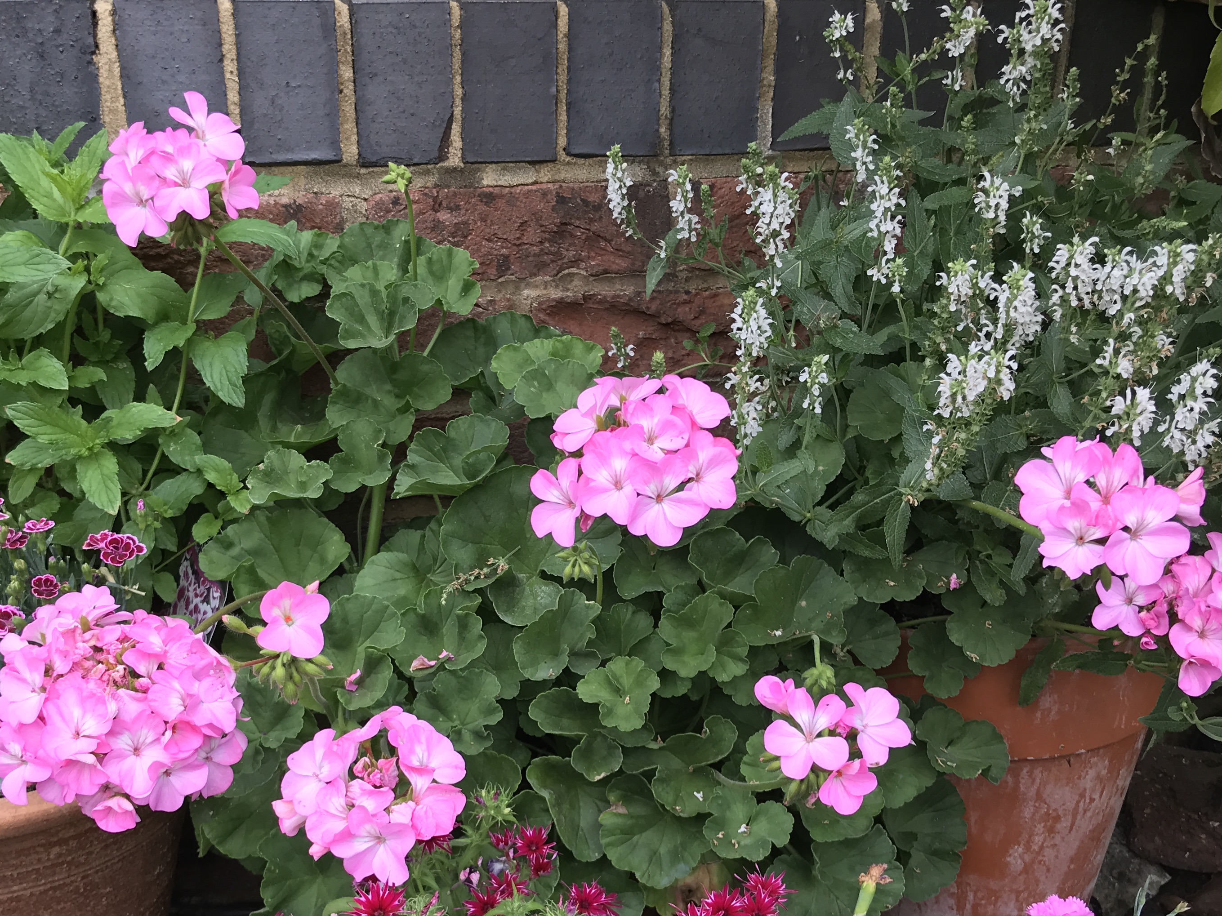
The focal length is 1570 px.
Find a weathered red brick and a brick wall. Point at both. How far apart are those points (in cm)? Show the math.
Weathered red brick: pixel (524, 226), depth ≈ 102.5 cm
Brick wall: pixel (515, 112), depth ≈ 99.2 cm
Offset in the image plane ≈ 6.4 cm
Depth offset = 102.5 - 99.2 = 3.3 cm
Distance = sqrt(offset in the image plane^2 + depth offset^2) = sqrt(6.4^2 + 3.3^2) = 7.2 cm
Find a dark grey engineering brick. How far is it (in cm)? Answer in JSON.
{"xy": [288, 78], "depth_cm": 95.9}
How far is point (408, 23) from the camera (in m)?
0.959
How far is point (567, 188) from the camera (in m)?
1.023
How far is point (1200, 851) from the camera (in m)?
1.137
